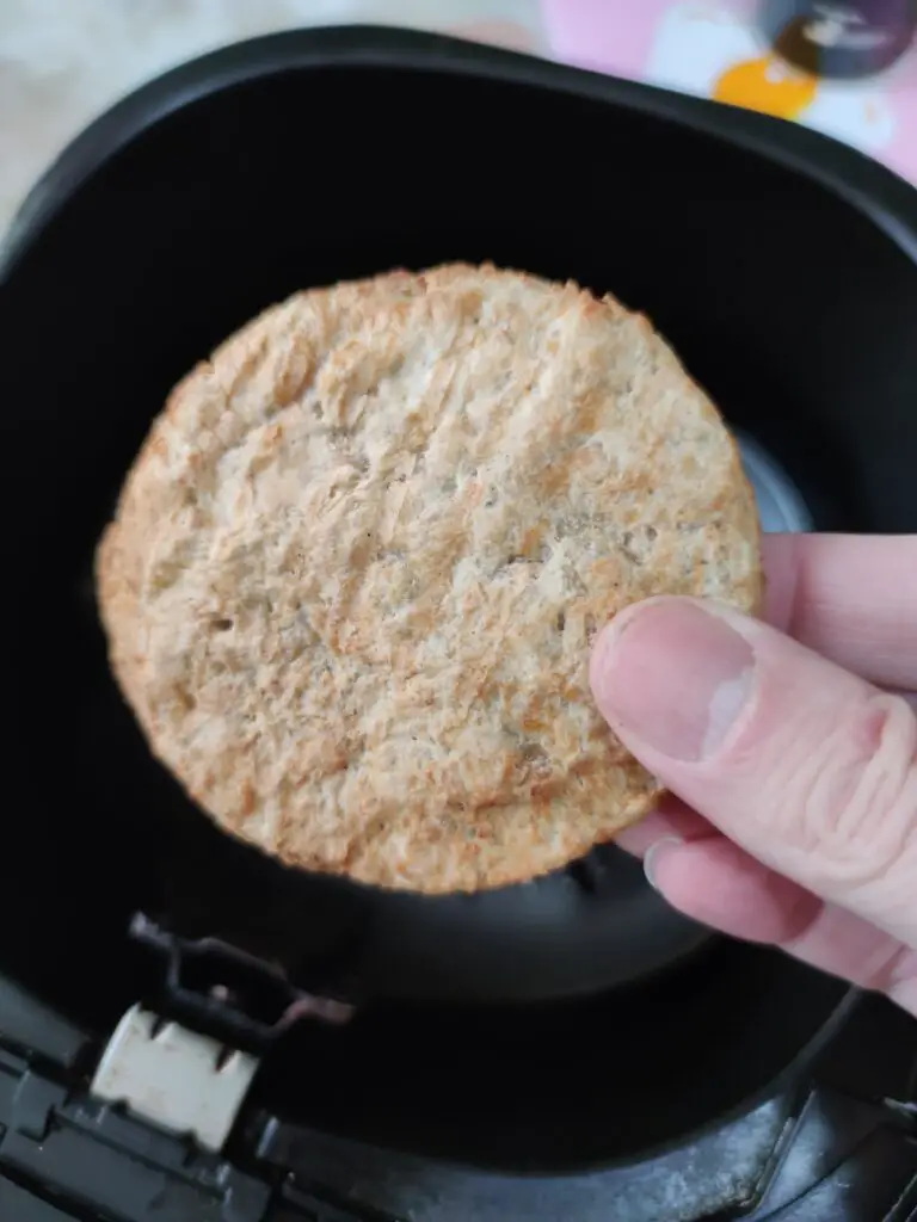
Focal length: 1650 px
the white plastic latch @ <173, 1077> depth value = 24.1 cm
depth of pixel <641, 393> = 22.5 cm
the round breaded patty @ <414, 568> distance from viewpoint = 22.6 cm
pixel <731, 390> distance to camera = 31.3 cm
